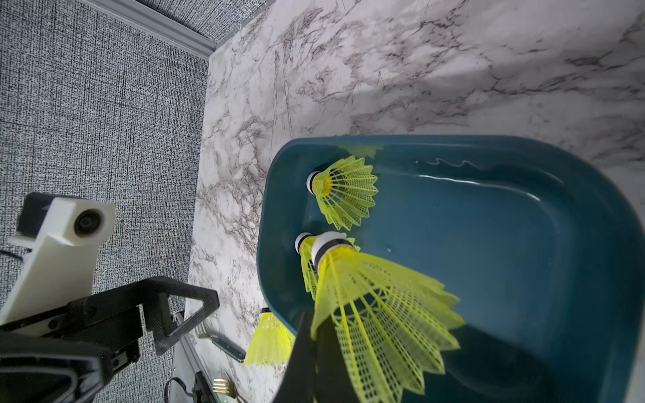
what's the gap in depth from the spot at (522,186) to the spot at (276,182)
4.3 inches
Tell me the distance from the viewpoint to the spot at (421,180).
7.5 inches
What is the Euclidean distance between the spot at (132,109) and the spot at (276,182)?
21.7 inches
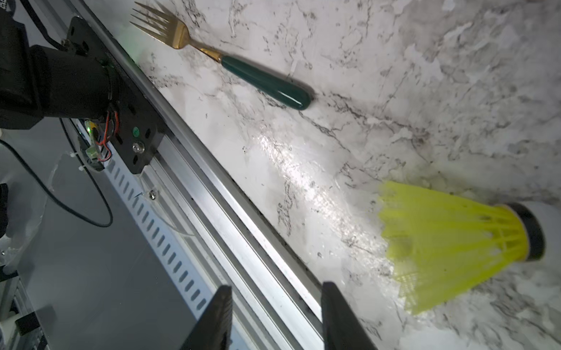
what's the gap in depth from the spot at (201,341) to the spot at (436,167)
3.0 inches
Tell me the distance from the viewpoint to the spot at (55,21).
12.6 inches
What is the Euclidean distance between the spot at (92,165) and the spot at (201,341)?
13.2 inches
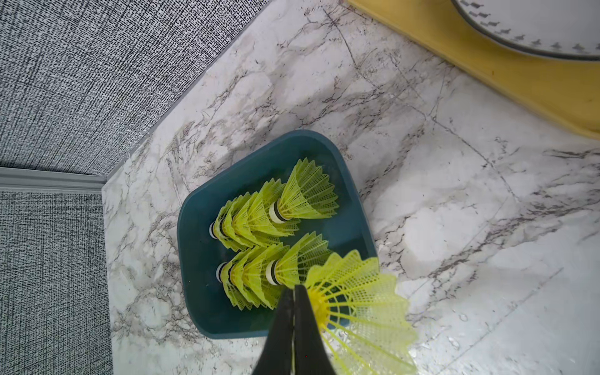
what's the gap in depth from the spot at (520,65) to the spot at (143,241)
11.6 inches
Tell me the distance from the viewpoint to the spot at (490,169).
7.0 inches
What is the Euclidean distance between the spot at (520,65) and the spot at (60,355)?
35.4 inches
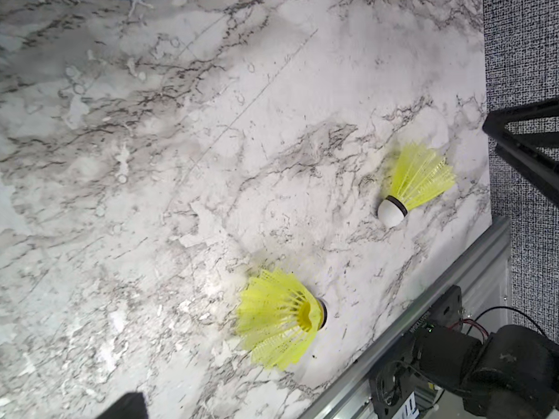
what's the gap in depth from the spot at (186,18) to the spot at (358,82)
3.8 inches
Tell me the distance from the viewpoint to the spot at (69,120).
7.4 inches
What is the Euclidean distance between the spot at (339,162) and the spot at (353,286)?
4.5 inches
